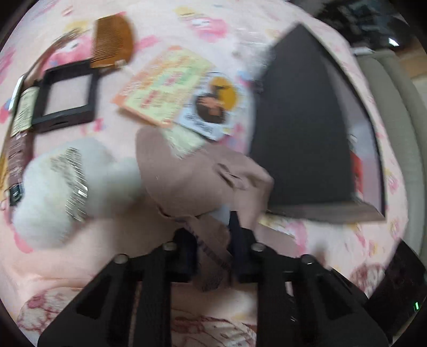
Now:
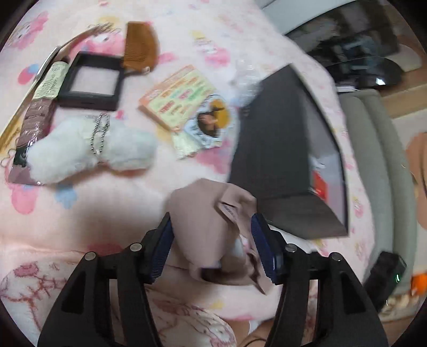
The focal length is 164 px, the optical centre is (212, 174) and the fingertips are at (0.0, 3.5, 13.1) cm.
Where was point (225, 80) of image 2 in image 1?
[226, 53]
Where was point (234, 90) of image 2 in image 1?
[240, 62]
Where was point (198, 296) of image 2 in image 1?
[217, 307]
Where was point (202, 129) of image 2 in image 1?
[203, 116]
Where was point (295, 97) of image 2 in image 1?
[318, 64]
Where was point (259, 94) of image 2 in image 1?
[272, 64]
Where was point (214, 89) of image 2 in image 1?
[213, 67]
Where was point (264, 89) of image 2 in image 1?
[277, 57]
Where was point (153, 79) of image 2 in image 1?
[130, 72]
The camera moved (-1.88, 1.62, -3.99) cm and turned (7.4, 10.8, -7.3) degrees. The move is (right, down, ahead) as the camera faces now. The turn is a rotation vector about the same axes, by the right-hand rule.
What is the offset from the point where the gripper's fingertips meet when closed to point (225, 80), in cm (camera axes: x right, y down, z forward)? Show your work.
Same point in image 1: (226, 53)
Lens distortion: too large to triangulate
Estimated depth ≈ 24.3 cm
Right of the camera ≈ 2.2 cm
Down from the camera ≈ -15.6 cm
Offset = (right, down, depth) - fingertips = (2.2, -15.6, 24.3) - (0.0, 3.5, 13.1) = (2.2, -19.1, 11.2) cm
Between the fingers? no
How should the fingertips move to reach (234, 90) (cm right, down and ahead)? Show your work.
Same point in image 1: (240, 62)
Lens distortion: too large to triangulate
Estimated depth ≈ 25.3 cm
Right of the camera ≈ 3.9 cm
Down from the camera ≈ -14.2 cm
Offset = (right, down, depth) - fingertips = (3.9, -14.2, 25.3) - (0.0, 3.5, 13.1) = (3.9, -17.7, 12.2) cm
Between the fingers? no
